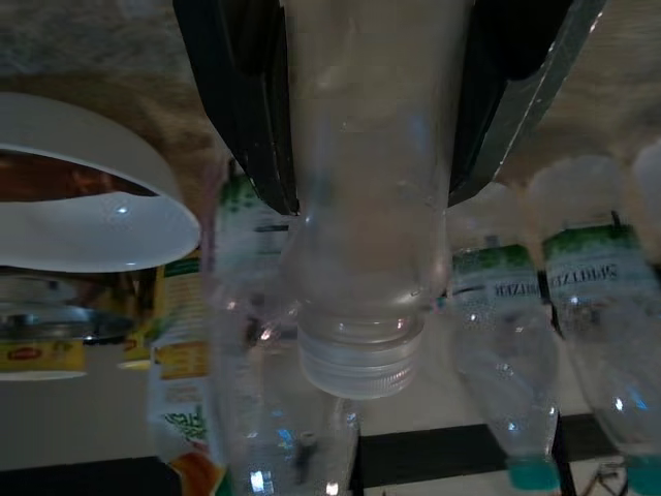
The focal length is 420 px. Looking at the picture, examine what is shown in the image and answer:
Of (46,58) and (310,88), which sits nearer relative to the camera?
(310,88)

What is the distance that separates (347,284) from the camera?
0.09 m

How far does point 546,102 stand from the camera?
67 millimetres

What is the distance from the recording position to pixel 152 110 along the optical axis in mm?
220

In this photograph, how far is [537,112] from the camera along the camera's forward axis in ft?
0.22

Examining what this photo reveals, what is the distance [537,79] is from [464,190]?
0.094 ft

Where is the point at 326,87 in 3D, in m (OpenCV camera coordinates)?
(-0.001, -0.030, 0.079)

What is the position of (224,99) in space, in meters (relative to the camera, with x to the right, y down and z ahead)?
(-0.017, -0.023, 0.067)

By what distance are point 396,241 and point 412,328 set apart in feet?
0.07

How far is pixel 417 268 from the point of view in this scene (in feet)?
0.29

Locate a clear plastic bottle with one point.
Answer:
(362, 238)

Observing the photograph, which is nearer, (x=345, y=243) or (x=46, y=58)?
(x=345, y=243)

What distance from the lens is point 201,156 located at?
258 mm

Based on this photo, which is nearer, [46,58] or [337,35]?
[337,35]

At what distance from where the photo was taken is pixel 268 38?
66 millimetres

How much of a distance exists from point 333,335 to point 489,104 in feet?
0.18

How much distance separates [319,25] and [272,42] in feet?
0.04

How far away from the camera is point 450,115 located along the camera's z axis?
0.250ft
